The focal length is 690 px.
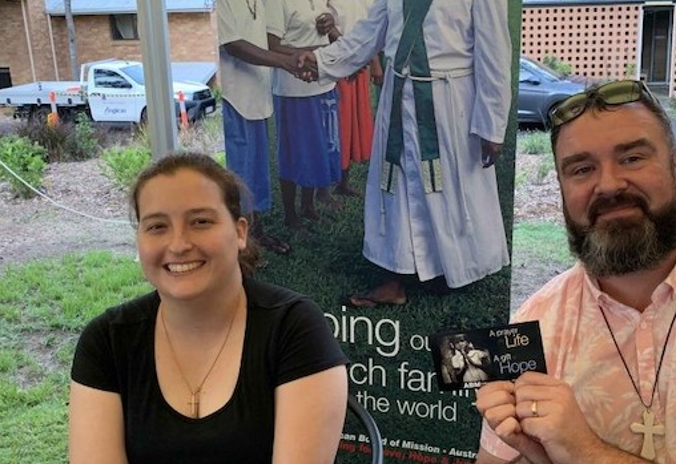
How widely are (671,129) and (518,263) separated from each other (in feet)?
6.15

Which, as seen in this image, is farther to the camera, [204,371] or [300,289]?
[300,289]

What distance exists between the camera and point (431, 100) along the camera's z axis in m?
2.09

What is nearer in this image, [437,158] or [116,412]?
[116,412]

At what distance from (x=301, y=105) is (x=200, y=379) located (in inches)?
40.6

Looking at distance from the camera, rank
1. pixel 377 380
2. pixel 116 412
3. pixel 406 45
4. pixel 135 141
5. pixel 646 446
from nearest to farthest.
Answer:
pixel 646 446
pixel 116 412
pixel 406 45
pixel 377 380
pixel 135 141

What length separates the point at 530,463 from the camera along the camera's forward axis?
137 centimetres

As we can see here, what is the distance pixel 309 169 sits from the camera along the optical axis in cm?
232

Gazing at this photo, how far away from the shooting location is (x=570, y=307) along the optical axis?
57.1 inches

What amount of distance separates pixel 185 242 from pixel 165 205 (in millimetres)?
98

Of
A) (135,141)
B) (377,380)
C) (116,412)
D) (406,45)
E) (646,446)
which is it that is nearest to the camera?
(646,446)

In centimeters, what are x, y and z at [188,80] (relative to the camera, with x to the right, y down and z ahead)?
(-55, -56, 260)

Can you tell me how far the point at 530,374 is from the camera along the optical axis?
1.27 meters

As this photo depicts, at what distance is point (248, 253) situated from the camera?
179 centimetres

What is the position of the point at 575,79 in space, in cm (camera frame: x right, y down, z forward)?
(77, -50, 219)

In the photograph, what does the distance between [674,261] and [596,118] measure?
33 centimetres

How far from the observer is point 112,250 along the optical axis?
366cm

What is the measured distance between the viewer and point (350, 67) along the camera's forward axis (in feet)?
7.19

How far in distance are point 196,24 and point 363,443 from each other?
164 cm

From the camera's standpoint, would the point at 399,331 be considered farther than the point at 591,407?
Yes

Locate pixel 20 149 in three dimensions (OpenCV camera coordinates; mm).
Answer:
(-1469, -388, 3384)

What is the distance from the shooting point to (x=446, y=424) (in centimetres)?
241

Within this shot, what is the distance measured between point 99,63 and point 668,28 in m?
2.24
